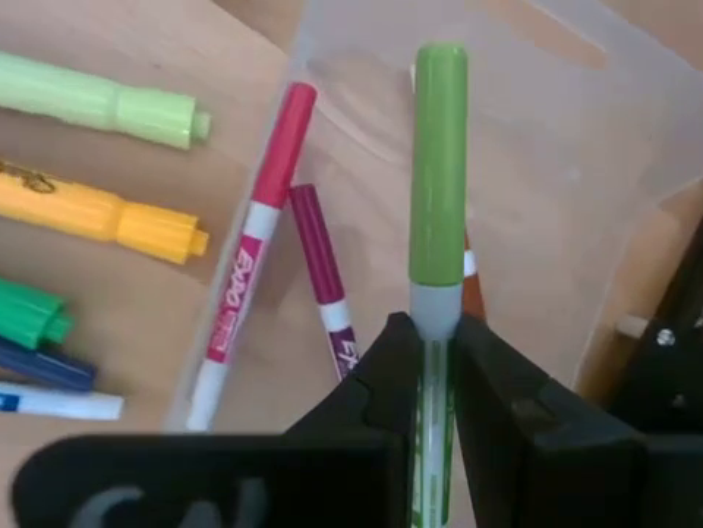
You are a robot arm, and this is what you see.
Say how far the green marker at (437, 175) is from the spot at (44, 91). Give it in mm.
135 mm

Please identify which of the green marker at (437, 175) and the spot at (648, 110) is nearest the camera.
the green marker at (437, 175)

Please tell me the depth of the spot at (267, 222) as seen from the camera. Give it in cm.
17.7 cm

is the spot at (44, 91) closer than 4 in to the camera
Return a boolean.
false

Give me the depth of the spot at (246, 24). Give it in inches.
7.1 in

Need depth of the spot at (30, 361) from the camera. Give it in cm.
16.9 cm

